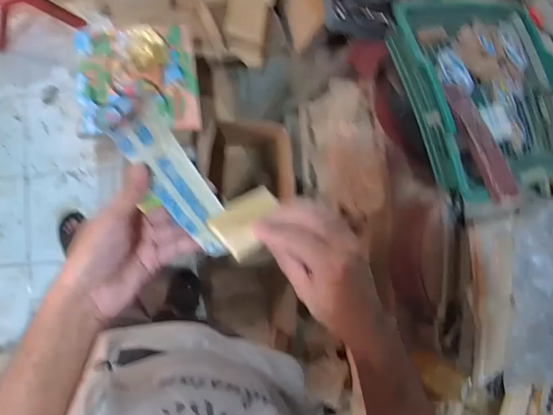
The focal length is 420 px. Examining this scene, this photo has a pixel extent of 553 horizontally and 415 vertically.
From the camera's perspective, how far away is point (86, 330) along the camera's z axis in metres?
0.291

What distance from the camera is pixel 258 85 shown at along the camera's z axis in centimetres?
135.8

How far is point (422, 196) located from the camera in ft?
2.163

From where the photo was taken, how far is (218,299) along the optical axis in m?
1.326

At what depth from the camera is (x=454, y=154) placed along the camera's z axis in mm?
426

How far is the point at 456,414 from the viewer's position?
2.282 ft

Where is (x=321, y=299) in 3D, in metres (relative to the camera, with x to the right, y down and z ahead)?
(0.040, 0.075, 0.344)

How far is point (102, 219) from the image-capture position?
11.91 inches

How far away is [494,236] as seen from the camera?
0.489 m

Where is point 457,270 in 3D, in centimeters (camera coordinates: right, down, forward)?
(28.3, 8.0, 59.0)

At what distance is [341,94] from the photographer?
0.941 metres

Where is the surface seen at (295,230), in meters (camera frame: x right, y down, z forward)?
(0.016, 0.018, 0.343)
